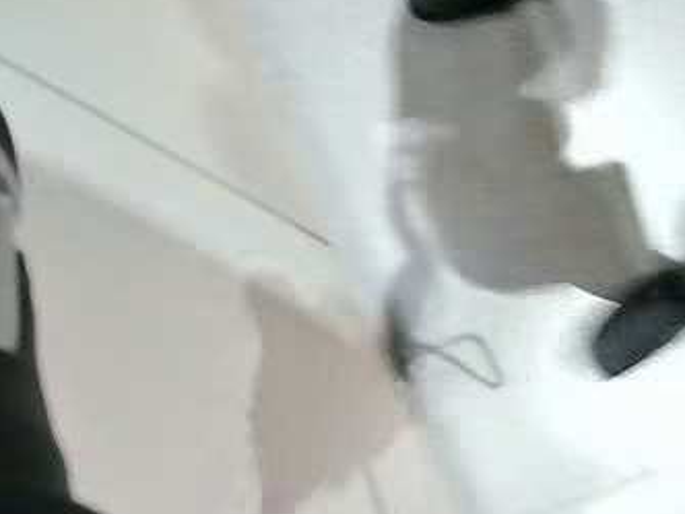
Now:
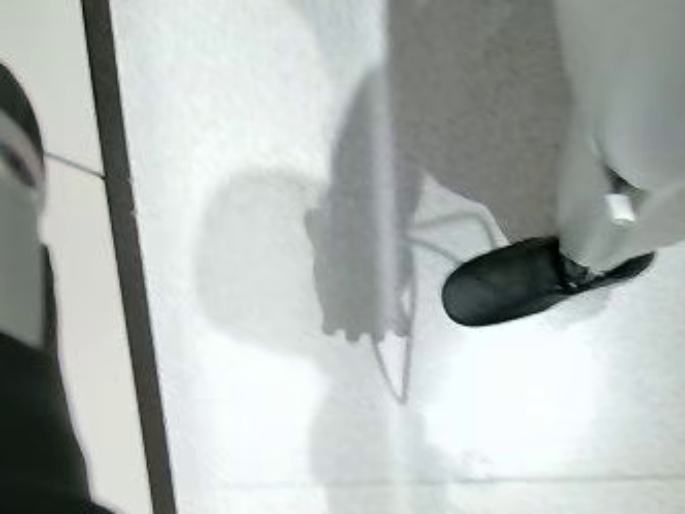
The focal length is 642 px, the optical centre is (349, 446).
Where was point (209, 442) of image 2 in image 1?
[484, 486]
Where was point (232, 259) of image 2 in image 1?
[450, 292]
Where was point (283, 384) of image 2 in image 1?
[545, 397]
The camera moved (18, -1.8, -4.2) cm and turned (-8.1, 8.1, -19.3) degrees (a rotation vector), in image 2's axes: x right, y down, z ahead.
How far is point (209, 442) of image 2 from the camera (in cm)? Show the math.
In image 1: (484, 486)
Lens distortion: small
Without the rotation = (484, 486) rotated by (8.1, -8.1, 19.3) degrees = (387, 423)
Parallax in x = 387 − 209 = 178 px
Pixels from centre = 387 − 349 = 38 px
Depth = (focal length × move right − pixels from centre × move ahead) ÷ parallax = (642 × 18 − 38 × (-4.2)) ÷ 178 = (11556 − (-159.6)) ÷ 178 = 11715.6 ÷ 178 = 65.8 cm
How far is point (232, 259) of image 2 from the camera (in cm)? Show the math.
In image 1: (450, 292)
Lens distortion: small
Without the rotation = (450, 292) rotated by (8.1, -8.1, 19.3) degrees = (424, 226)
Parallax in x = 424 − 232 = 192 px
Pixels from centre = 424 − 349 = 75 px
Depth = (focal length × move right − pixels from centre × move ahead) ÷ parallax = (642 × 18 − 75 × (-4.2)) ÷ 192 = (11556 − (-315)) ÷ 192 = 11871 ÷ 192 = 61.8 cm
